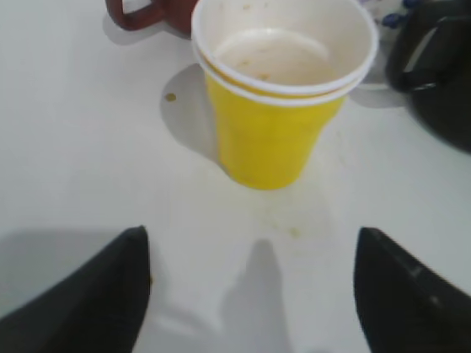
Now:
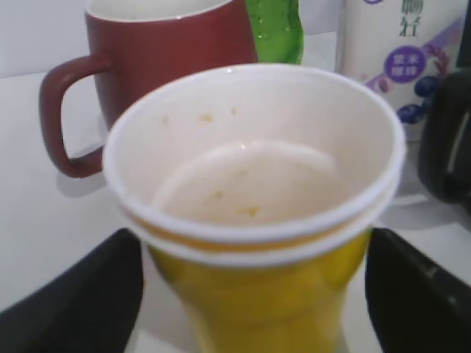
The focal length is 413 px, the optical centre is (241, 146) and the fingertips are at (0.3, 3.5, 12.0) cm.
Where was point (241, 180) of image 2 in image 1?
[262, 55]
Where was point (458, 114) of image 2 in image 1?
[425, 30]
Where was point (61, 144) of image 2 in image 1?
[120, 2]
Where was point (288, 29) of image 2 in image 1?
out of view
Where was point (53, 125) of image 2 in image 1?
out of view
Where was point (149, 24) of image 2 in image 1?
out of view
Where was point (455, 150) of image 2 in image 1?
[416, 56]
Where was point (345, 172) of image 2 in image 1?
[335, 61]
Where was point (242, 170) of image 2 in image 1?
[264, 48]
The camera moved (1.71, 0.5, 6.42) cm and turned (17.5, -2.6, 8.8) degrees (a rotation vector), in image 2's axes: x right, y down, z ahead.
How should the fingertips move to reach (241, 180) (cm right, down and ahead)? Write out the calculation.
Match in image 1: (262, 55)
Lens distortion: small
Corrected for the turn = (262, 55) rotated by (-17.5, 2.6, -8.8) degrees = (276, 179)
Shift in x = 276 - 241 = 35 px
Pixels from centre = 276 - 241 = 35 px
Depth = (focal length * move right - pixels from centre * move ahead) / shift = (413 * 1.71 - 35 * 6.42) / 35 = (706.23 - 224.7) / 35 = 481.53 / 35 = 13.8 cm
Right of the camera = (x - centre x) * depth / focal length = (241 - 241) * 13.8 / 413 = 0.0 cm
Down from the camera = (y - centre y) * depth / focal length = (180 - 146) * 13.8 / 413 = 1.1 cm
Offset = (right, down, depth) - fingertips = (0.0, 1.1, 13.8) - (0.3, 3.5, 12.0) = (-0.3, -2.4, 1.8) cm
Between the fingers? no
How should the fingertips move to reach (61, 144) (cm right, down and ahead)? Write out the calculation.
Match in image 1: (120, 2)
Lens distortion: small
Corrected for the turn = (120, 2) rotated by (-17.5, 2.6, -8.8) degrees = (136, 151)
Shift in x = 136 - 61 = 75 px
Pixels from centre = 136 - 241 = -105 px
Depth = (focal length * move right - pixels from centre * move ahead) / shift = (413 * 1.71 - (-105) * 6.42) / 75 = (706.23 - (-674.1)) / 75 = 1380.33 / 75 = 18.4 cm
Right of the camera = (x - centre x) * depth / focal length = (61 - 241) * 18.4 / 413 = -8.0 cm
Down from the camera = (y - centre y) * depth / focal length = (144 - 146) * 18.4 / 413 = -0.1 cm
Offset = (right, down, depth) - fingertips = (-8.0, -0.1, 18.4) - (0.3, 3.5, 12.0) = (-8.3, -3.6, 6.4) cm
Between the fingers? no
